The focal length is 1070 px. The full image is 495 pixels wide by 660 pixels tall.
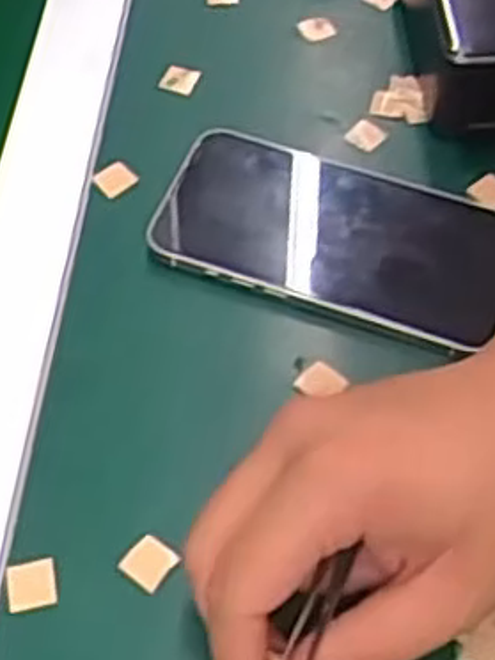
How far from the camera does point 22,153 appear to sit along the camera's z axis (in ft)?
2.197

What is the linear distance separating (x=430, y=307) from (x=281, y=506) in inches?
5.69

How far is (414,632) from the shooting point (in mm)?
313

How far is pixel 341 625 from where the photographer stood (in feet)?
1.034

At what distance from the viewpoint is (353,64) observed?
510mm

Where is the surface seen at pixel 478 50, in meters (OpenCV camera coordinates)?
(0.097, -0.117, 0.437)

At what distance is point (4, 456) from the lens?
28.39 inches

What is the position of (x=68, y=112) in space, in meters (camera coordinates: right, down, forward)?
(-0.112, -0.137, 0.659)

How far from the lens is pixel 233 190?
0.447 m

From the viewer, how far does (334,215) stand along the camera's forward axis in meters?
0.441

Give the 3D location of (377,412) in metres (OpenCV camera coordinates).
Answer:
(0.038, 0.023, 0.314)

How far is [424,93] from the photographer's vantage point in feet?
1.599

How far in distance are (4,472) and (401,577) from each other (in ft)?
1.482

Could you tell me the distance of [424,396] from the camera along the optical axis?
12.77 inches
